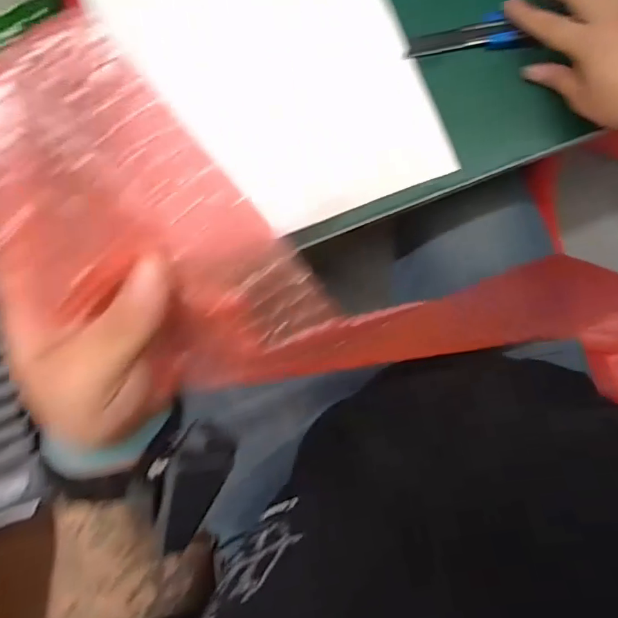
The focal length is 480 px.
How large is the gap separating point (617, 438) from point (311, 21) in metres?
0.453

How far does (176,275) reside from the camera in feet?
0.648

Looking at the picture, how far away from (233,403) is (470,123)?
0.373m

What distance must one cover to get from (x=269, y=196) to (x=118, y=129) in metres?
0.257

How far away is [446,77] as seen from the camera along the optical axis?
0.445 meters

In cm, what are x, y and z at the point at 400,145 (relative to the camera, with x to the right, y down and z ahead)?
(8.3, -14.6, 40.7)

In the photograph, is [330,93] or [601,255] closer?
[330,93]

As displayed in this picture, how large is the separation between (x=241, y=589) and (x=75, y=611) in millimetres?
119

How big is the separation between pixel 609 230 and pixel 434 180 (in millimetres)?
945

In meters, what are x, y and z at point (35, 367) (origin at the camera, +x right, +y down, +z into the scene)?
(-0.106, 0.021, 0.217)

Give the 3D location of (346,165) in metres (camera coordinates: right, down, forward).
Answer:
(0.036, -0.131, 0.422)

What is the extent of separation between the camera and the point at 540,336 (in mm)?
459

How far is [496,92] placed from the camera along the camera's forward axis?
0.421 m

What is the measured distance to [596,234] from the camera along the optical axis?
113.0cm

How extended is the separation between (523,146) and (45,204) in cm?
39.8

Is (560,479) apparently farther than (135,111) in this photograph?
Yes

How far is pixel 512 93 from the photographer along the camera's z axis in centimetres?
41.1

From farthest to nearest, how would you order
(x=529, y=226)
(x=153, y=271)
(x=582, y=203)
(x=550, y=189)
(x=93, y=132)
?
(x=582, y=203) > (x=550, y=189) > (x=529, y=226) > (x=153, y=271) > (x=93, y=132)

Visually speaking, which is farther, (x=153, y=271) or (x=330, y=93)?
(x=330, y=93)

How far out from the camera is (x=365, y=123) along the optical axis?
0.417 metres

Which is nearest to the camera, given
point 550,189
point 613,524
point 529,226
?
point 613,524

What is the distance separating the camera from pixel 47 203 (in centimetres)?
17.9

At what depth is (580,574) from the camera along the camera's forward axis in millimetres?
405
